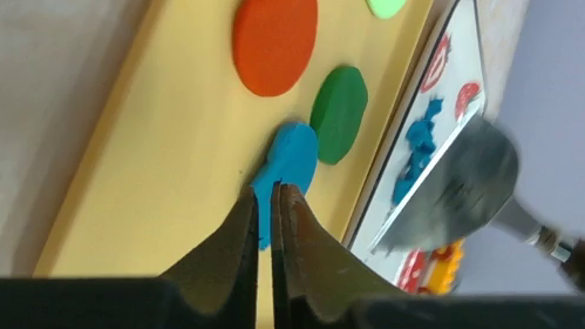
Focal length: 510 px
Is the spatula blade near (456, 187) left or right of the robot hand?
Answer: That's right.
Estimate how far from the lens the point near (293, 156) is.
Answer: Depth: 26.6 cm.
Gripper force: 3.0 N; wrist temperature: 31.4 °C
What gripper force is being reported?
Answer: 3.0 N
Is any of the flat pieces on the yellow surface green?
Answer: Yes, there is green there.
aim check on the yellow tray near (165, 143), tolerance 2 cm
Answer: No.
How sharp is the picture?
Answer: Rather soft and blurry, especially around the edges.
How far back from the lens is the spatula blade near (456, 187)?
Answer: Estimated at 27.0 cm.
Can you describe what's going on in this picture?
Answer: A dark gripper reaches in from the bottom edge over a pale yellow board or tray holding flat, rounded pieces in orange-red, green and blue. To the right is a white tray with red and blue items, partly covered by a grey spatula-like tool. Some more red and yellow items sit near the lower right.
